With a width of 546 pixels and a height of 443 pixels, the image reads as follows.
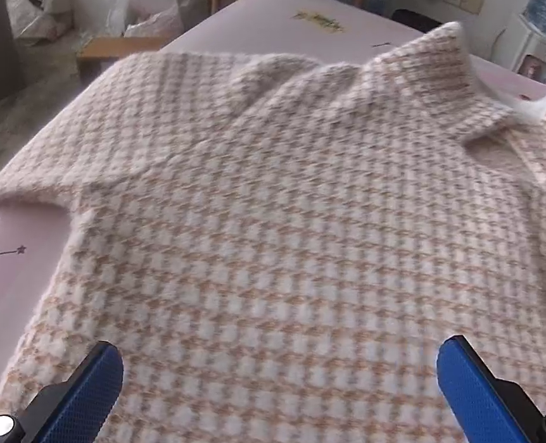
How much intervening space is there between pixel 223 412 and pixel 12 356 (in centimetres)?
11.1

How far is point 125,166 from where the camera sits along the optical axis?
0.721 feet

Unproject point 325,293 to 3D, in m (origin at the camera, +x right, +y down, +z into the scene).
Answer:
(0.025, 0.035, 0.186)

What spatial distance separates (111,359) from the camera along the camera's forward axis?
0.10m

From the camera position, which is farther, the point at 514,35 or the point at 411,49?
the point at 514,35

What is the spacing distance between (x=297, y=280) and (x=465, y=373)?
0.354ft

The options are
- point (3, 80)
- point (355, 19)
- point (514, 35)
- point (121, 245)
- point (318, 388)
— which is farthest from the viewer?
point (514, 35)

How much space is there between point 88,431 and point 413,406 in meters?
0.13

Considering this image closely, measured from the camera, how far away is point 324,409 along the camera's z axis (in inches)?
5.93

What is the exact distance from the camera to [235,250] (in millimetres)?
196

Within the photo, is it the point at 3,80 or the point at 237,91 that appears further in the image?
the point at 3,80

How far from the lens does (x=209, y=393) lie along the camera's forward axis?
151 mm

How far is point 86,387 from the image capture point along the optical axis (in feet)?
0.27

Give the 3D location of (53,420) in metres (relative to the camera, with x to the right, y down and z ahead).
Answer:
(-0.048, 0.043, 0.067)

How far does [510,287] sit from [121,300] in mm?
212

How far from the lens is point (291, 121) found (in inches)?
10.37

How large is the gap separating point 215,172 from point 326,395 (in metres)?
0.14

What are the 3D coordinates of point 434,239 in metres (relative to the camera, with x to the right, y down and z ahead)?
(0.094, 0.010, 0.215)

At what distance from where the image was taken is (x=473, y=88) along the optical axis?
1.082 feet

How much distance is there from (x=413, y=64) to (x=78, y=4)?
1521 mm

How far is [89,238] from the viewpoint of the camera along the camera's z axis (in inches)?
7.16

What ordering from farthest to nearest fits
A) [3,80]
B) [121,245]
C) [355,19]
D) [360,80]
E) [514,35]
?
[514,35] → [3,80] → [355,19] → [360,80] → [121,245]

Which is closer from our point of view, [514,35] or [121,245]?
[121,245]
